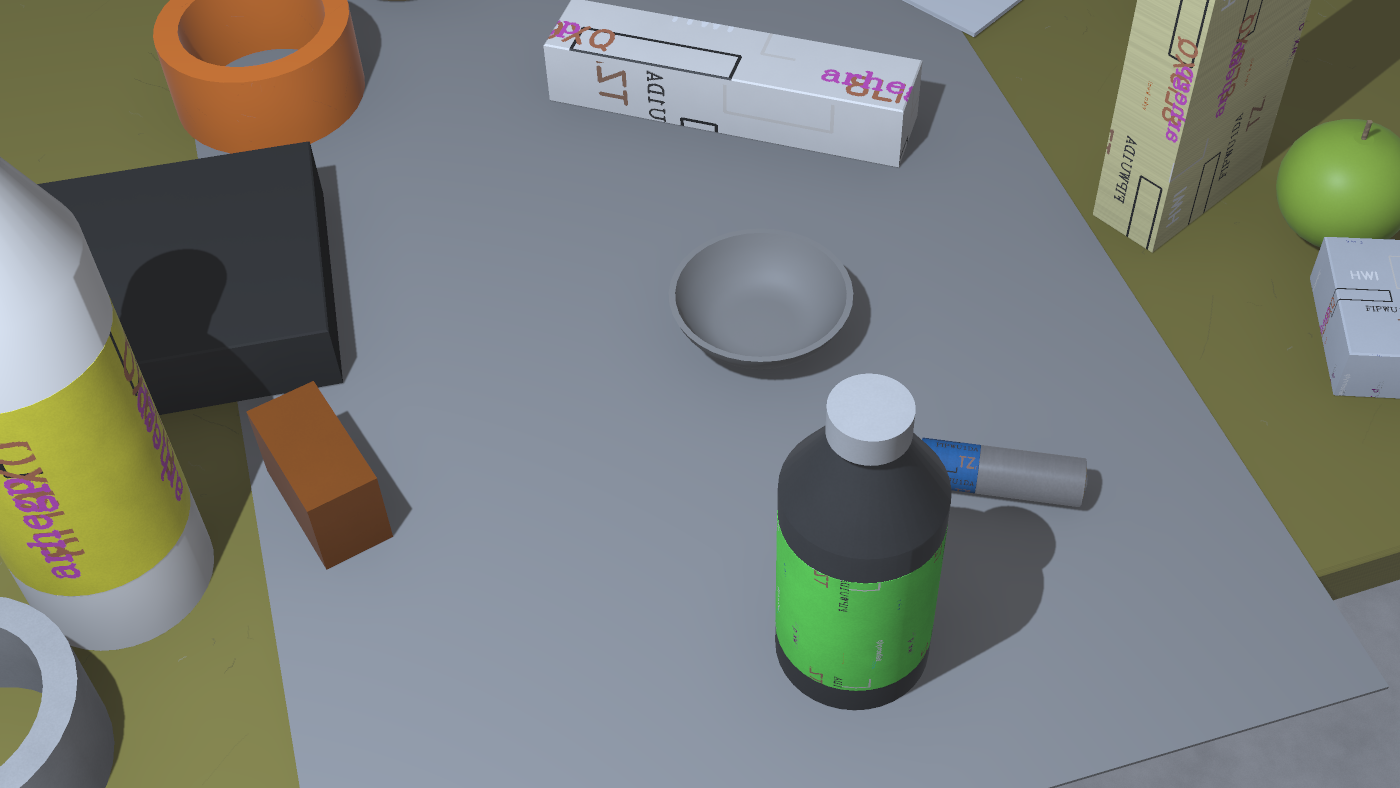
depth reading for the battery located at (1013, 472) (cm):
71.6
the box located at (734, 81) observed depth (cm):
86.0
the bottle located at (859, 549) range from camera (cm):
58.7
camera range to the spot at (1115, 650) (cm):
68.1
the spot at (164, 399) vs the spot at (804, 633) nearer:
spot at (804, 633)
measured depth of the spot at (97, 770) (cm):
64.6
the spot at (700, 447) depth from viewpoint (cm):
75.3
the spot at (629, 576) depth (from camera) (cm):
71.0
